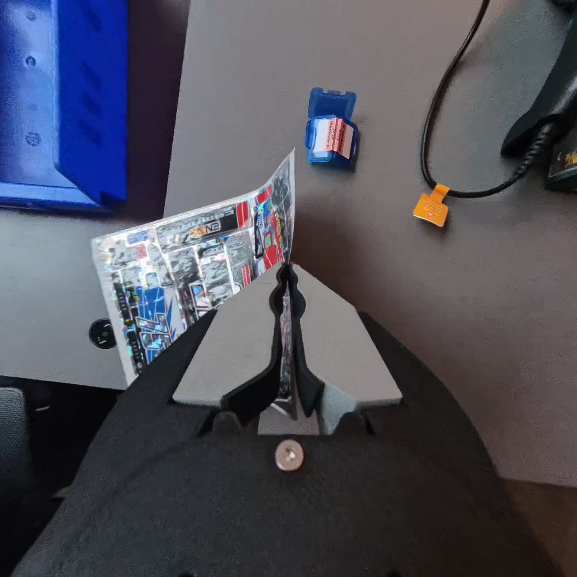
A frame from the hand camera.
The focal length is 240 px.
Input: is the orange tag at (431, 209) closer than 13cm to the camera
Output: No.
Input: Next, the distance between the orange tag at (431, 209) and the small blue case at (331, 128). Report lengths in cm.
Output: 10.8cm.
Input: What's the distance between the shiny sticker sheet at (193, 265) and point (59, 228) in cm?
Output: 18.1cm.
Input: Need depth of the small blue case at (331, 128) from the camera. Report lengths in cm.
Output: 19.5cm.
